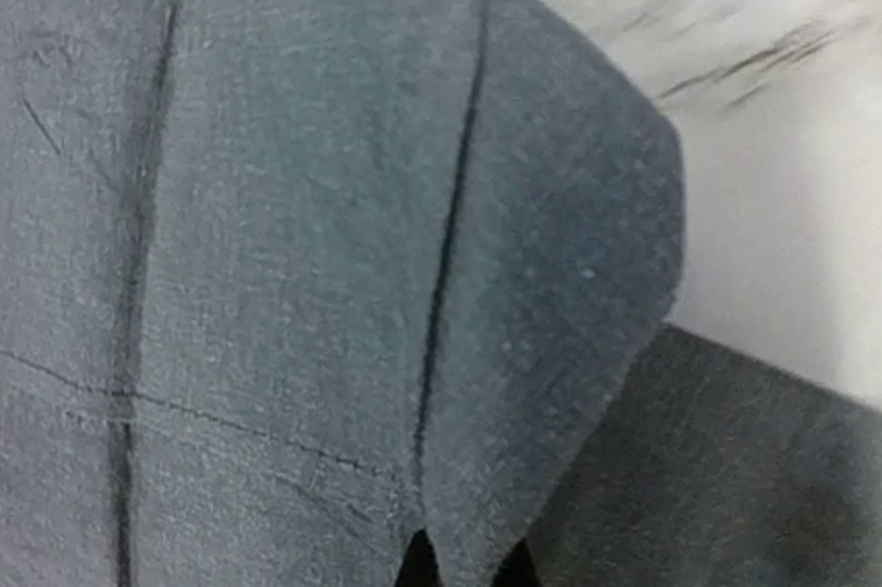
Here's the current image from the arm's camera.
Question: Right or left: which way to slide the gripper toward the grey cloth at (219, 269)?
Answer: Relative to my fingers, the grey cloth at (219, 269) is on my left.

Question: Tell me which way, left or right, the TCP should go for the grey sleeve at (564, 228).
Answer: Relative to the end effector, the grey sleeve at (564, 228) falls on the right.

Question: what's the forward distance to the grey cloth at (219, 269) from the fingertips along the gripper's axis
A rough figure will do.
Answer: In the gripper's forward direction, the gap from the tips to the grey cloth at (219, 269) measures 5 cm.

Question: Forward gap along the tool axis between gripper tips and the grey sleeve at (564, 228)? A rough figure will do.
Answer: Along the gripper's pointing direction, the grey sleeve at (564, 228) lies ahead of the fingertips by 4 cm.

